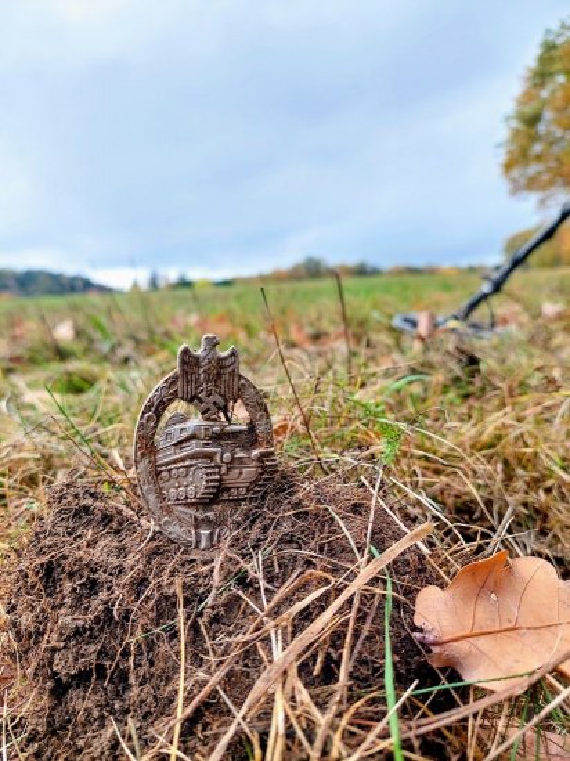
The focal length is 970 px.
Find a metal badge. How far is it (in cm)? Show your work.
Location: (204, 446)
Edge pixels: (192, 545), (215, 338)
Size in the image = √((215 - 192)² + (545 - 338)²) = 208 px
Real size ≈ 5.9 cm
Distance from the camera = focal length × real size / size in the image = 970 × 5.9 / 208 = 27.5 cm
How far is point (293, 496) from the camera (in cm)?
27.0
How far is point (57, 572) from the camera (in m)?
0.26
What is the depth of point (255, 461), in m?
0.27
